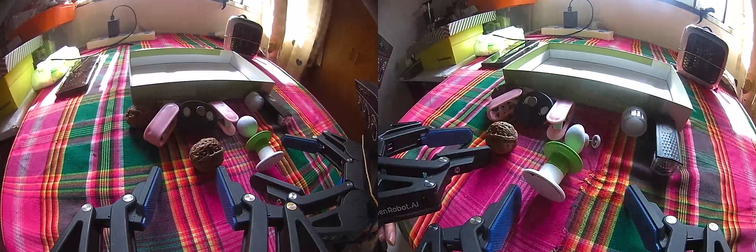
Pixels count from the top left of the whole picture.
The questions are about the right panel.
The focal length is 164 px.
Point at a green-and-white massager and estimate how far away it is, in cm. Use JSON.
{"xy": [558, 163], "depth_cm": 11.4}
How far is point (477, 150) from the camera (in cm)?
11.4
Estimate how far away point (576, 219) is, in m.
0.108
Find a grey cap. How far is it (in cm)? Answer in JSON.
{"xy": [634, 124], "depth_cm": 14.8}
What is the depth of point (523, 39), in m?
0.378
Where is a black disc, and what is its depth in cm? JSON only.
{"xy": [534, 108], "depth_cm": 16.5}
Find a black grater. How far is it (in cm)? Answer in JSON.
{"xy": [666, 149], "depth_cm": 12.1}
